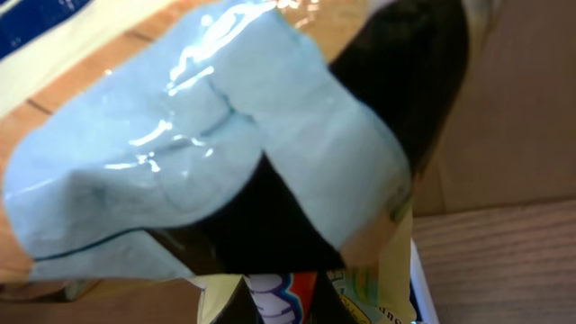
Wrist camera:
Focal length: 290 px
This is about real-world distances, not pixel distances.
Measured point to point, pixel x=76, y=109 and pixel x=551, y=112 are 24.0 centimeters apart.
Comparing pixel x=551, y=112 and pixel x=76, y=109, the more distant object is pixel x=551, y=112.
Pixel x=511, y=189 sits 23.4 centimeters from the camera.
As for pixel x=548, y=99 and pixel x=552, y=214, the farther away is pixel x=552, y=214.
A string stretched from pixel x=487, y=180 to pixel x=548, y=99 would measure 7.6 centimeters.
